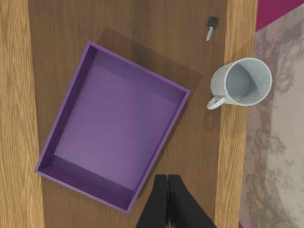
[request] How far from the mug at 241,83 is the point at 133,27?
1. 18 cm
2. 66 cm
3. 28 cm
4. 43 cm
[reply] 3. 28 cm
[request] I need to know if the point at 26,178 is closer than 30 cm to the camera.
1. No
2. Yes
[reply] 1. No
[request] What depth does the camera see the mug at 241,83 at?
1. 176 cm
2. 18 cm
3. 82 cm
4. 39 cm
[reply] 4. 39 cm
[request] please estimate depth for the point at 41,194
1. 43 cm
2. 24 cm
[reply] 1. 43 cm
[request] Guess how far the tray at 110,127 is from the lens.
1. 10 cm
2. 40 cm
3. 20 cm
4. 83 cm
[reply] 2. 40 cm
[request] Looking at this photo, is the point at 275,227 or the point at 167,1 farther from where the picture was taken?
1. the point at 167,1
2. the point at 275,227
[reply] 2. the point at 275,227
[request] Tell me the distance from the camera to the point at 123,187.
1. 20 cm
2. 29 cm
3. 42 cm
4. 62 cm
[reply] 3. 42 cm
[request] Distance of the key at 211,25 from the lens?
1. 37 cm
2. 110 cm
3. 64 cm
[reply] 1. 37 cm
